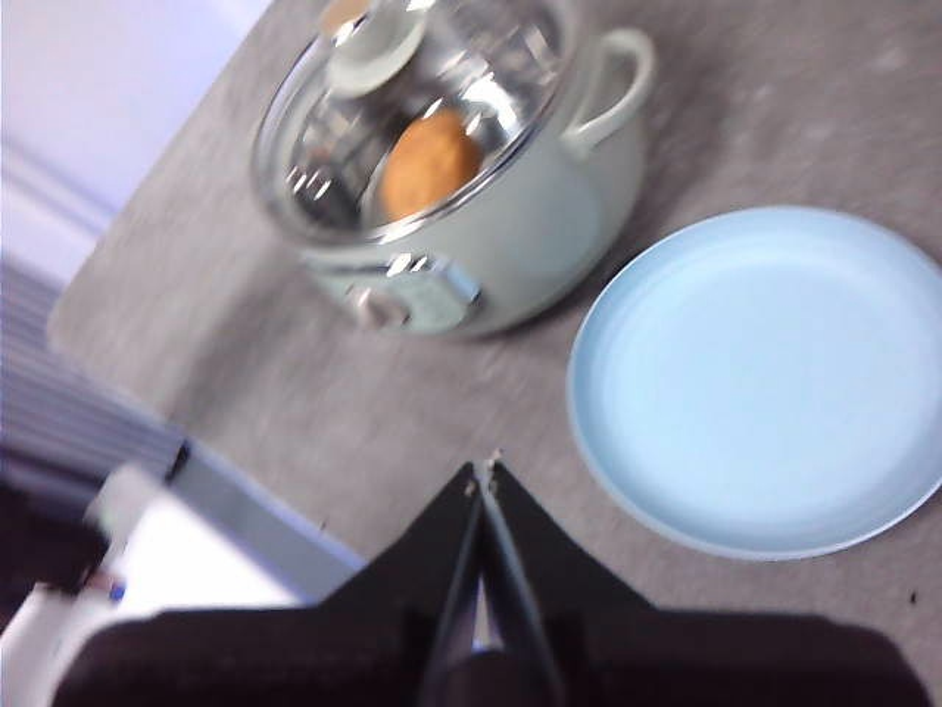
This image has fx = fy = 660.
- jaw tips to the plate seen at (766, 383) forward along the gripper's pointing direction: 21.9 centimetres
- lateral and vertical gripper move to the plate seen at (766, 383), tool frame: 15.6 centimetres right, then 7.6 centimetres down
